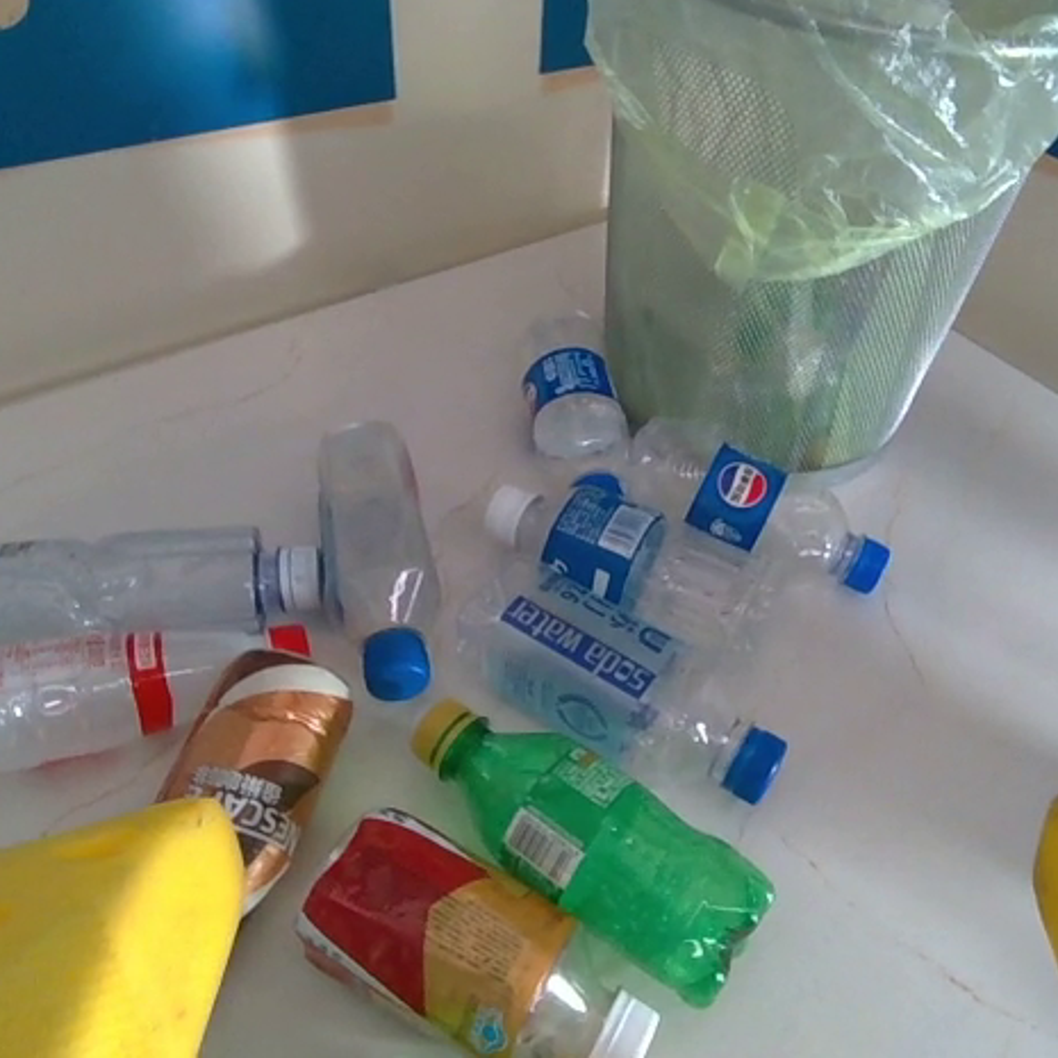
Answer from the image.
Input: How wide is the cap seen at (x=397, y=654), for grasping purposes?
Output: 1.1 inches
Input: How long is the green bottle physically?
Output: 6.2 inches
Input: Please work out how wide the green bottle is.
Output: 2.1 inches
